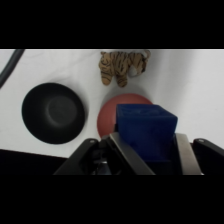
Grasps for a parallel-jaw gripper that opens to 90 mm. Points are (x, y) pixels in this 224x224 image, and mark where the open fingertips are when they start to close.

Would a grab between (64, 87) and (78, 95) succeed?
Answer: No

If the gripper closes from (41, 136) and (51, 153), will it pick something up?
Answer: No

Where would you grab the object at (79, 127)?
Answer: [[60, 125], [72, 143]]

